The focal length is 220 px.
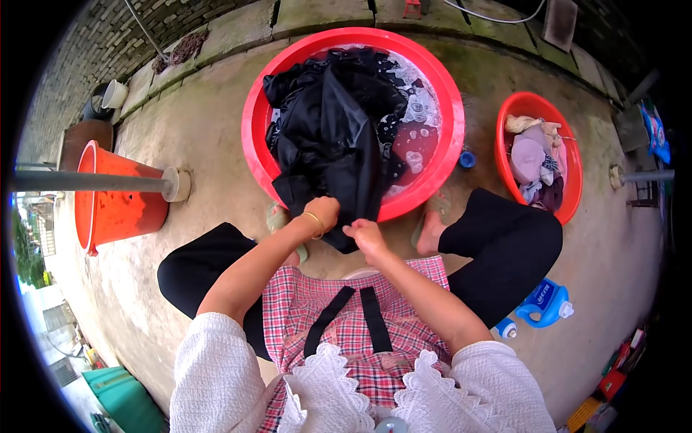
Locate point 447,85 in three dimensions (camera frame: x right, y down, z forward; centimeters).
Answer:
(30.9, -41.7, 58.3)

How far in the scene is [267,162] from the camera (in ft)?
2.180

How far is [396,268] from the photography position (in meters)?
0.390

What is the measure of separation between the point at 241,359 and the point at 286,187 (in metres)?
0.385

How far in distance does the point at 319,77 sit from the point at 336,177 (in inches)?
14.35

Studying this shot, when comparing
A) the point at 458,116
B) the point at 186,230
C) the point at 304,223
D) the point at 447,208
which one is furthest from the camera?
the point at 186,230

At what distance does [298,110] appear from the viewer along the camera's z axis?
24.95 inches

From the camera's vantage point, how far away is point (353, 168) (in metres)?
0.600

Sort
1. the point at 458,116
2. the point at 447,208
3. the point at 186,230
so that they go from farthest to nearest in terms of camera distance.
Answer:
the point at 186,230, the point at 447,208, the point at 458,116

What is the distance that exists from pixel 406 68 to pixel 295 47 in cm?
41.9

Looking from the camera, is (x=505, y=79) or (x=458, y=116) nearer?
(x=458, y=116)

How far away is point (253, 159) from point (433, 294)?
0.603 metres

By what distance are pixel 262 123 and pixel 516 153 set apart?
91.7 cm

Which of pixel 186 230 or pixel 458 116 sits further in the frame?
pixel 186 230

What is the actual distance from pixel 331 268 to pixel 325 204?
412mm

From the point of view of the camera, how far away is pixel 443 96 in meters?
0.614

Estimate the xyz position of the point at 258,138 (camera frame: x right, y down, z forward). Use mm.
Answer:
(-305, -252, 655)

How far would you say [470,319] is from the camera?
0.282 m

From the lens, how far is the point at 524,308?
0.688m

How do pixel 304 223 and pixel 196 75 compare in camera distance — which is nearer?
pixel 304 223

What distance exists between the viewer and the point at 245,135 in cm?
62.2

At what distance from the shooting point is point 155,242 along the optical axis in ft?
2.827

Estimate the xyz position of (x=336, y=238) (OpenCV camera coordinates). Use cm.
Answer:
(-3.5, 5.6, 51.4)
